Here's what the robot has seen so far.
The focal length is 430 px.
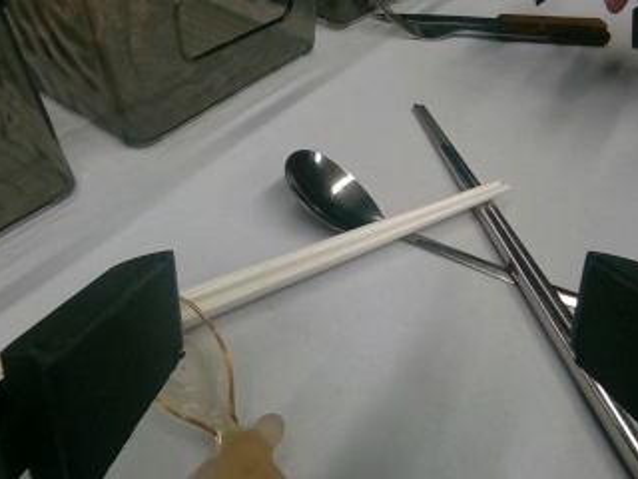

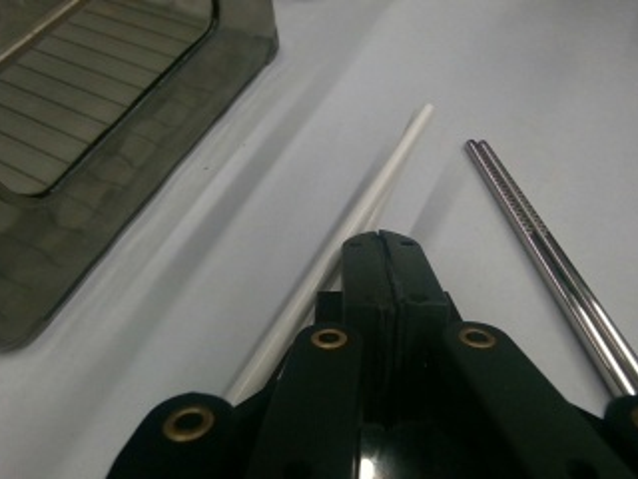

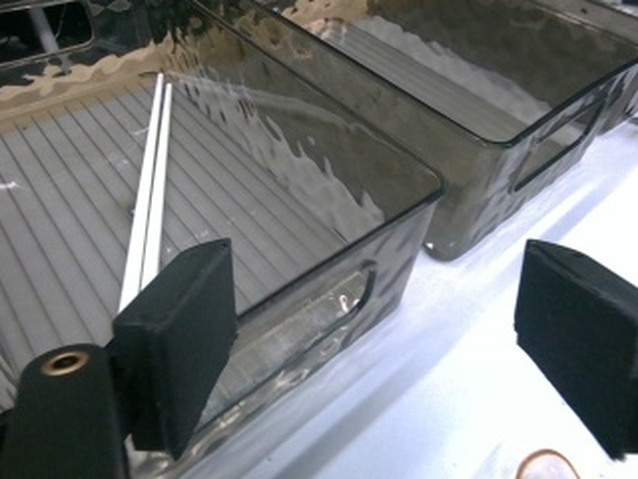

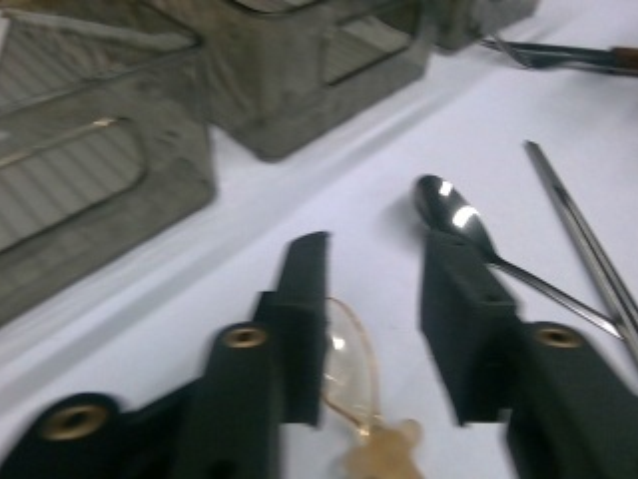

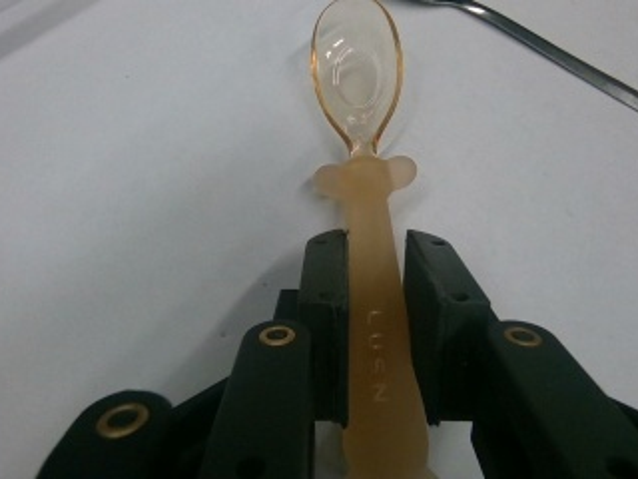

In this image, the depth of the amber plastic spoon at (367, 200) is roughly 9.8 cm.
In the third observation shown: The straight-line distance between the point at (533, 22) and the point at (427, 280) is 19.1 cm.
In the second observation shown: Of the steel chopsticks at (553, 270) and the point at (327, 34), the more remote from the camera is the point at (327, 34).
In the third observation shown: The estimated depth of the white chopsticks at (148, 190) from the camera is 24.2 cm.
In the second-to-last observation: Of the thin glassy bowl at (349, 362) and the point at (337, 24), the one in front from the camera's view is the thin glassy bowl at (349, 362).
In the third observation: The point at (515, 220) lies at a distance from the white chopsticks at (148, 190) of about 20.9 cm.
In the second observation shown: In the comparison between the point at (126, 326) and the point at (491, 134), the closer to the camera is the point at (126, 326).
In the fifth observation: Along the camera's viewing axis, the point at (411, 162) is 12.6 cm out.
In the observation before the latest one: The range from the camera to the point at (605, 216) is 22.5 cm.
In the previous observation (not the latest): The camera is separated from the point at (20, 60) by 27.3 cm.
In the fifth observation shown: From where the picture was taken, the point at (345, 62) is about 12.6 cm away.
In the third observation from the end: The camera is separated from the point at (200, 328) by 7.7 cm.
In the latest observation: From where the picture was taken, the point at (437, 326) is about 7.1 cm away.
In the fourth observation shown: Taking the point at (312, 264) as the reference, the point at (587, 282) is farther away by 10.5 cm.
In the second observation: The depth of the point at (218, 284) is 13.2 cm.
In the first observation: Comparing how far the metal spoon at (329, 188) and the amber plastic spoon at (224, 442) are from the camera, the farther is the metal spoon.
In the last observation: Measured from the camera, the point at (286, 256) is 11.6 cm away.
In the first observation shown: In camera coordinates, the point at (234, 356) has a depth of 14.9 cm.
